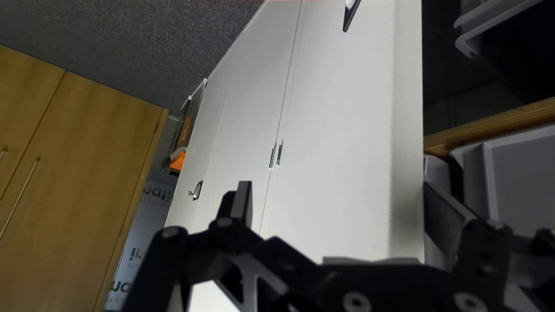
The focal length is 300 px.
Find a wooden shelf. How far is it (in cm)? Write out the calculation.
Pixel: (498, 123)
Opposite edges: (487, 117), (493, 138)
Size in pixels = sqrt((493 - 487)**2 + (138 - 117)**2) = 22 px
Physical size ~ 3.0 cm
Distance from the camera = focal length * physical size / size in pixels = 300 * 3.0 / 22 = 40.9 cm
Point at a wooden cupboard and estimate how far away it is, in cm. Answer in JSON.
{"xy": [82, 186], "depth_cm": 247.0}
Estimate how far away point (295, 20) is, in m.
1.05
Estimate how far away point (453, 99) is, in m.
1.15
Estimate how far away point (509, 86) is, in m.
0.59
